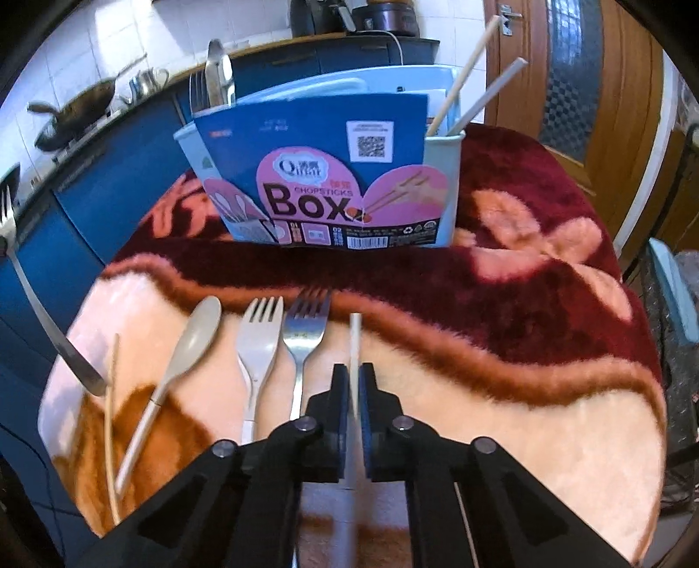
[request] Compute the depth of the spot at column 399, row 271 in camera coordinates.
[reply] 6.4 inches
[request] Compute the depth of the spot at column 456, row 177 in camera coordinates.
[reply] 5.3 inches
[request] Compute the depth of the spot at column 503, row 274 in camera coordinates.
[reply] 5.8 inches
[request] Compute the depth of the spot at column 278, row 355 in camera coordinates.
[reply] 5.5 inches
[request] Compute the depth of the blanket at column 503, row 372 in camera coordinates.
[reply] 4.6 inches
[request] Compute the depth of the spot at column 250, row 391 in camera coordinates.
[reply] 5.0 inches
